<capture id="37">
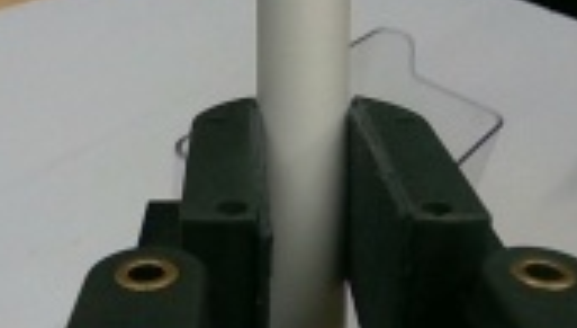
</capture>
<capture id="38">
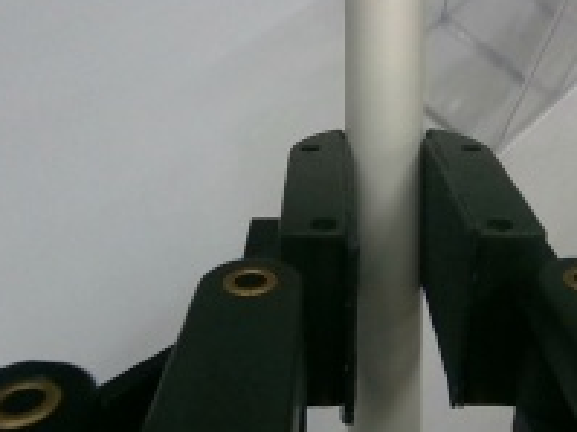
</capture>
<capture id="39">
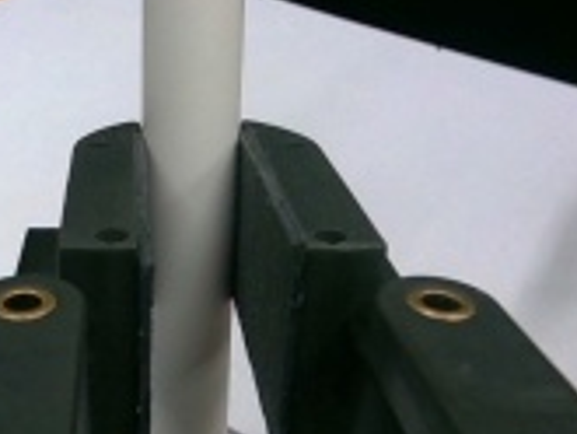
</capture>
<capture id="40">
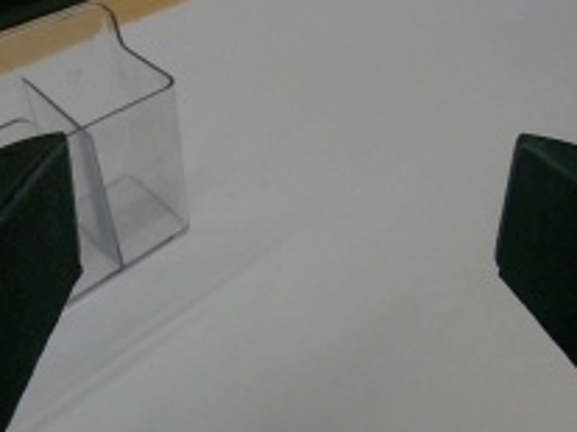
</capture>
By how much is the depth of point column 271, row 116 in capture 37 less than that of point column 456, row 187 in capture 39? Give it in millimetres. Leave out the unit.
274
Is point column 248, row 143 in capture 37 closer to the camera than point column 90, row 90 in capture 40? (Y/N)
Y.
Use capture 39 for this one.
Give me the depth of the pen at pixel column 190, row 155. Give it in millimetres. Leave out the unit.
109
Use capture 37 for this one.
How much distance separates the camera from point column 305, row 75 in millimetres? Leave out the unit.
111
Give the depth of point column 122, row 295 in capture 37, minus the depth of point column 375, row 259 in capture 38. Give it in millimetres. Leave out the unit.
-41
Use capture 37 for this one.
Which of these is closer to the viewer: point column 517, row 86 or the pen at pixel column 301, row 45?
pen at pixel column 301, row 45
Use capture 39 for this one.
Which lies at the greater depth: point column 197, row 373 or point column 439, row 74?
point column 439, row 74
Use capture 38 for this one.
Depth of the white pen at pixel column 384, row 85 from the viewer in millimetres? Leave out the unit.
106
